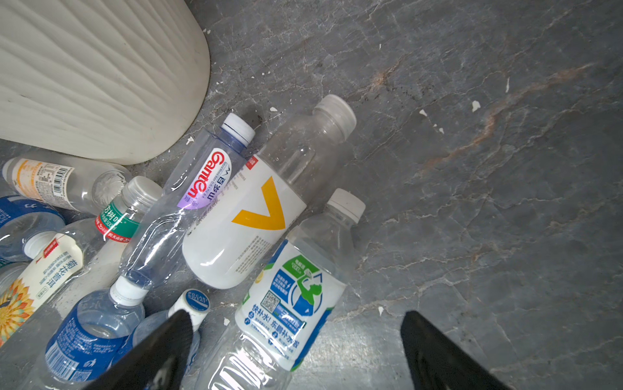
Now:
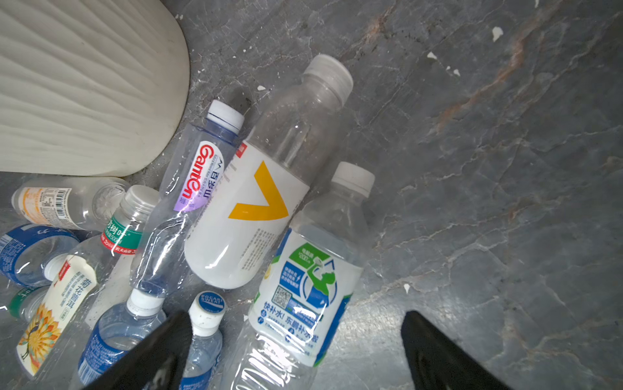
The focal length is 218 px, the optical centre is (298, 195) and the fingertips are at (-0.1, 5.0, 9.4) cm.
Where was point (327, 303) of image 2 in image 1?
[312, 312]
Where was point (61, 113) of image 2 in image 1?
[89, 99]
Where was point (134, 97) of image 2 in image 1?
[157, 96]
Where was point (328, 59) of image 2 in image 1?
[337, 99]
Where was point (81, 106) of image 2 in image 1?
[109, 97]
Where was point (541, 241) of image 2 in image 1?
[496, 283]
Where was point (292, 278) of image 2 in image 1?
[283, 285]
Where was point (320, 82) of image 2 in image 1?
[329, 117]
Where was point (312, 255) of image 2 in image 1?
[304, 267]
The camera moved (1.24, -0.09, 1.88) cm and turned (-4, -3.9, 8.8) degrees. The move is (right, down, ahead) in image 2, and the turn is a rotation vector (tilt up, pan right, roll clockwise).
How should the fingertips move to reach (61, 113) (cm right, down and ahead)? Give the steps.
Match in image 1: (89, 99)
Lens distortion: small
With the camera's turn undone = (89, 99) rotated by (4, 3.9, -8.8) degrees = (98, 118)
Disparity in x = 98 - 61 = 37 px
Pixels from centre = 98 - 298 = -200 px
Depth = (focal length · move right - pixels from centre · move ahead) / disparity = (218 · 1.24 - (-200) · 1.88) / 37 = (270.32 - (-376)) / 37 = 646.32 / 37 = 17.5 cm
Right of the camera ≈ -19.0 cm
Down from the camera ≈ -6.2 cm
Offset = (right, down, depth) - fingertips = (-19.0, -6.2, 17.5) - (-0.1, 5.0, 9.4) = (-18.9, -11.2, 8.1) cm
Is that point where the fingertips would close? no
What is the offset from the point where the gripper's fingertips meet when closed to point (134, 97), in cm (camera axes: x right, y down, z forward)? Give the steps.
Match in image 1: (157, 96)
Lens distortion: small
With the camera's turn undone = (157, 96) rotated by (4, 3.9, -8.8) degrees = (159, 104)
Disparity in x = 159 - 134 = 25 px
Pixels from centre = 159 - 298 = -139 px
Depth = (focal length · move right - pixels from centre · move ahead) / disparity = (218 · 1.24 - (-139) · 1.88) / 25 = (270.32 - (-261.32)) / 25 = 531.64 / 25 = 21.3 cm
Right of the camera ≈ -15.9 cm
Down from the camera ≈ -9.0 cm
Offset = (right, down, depth) - fingertips = (-15.9, -9.0, 21.3) - (-0.1, 5.0, 9.4) = (-15.8, -14.0, 11.9) cm
Is that point where the fingertips would close? no
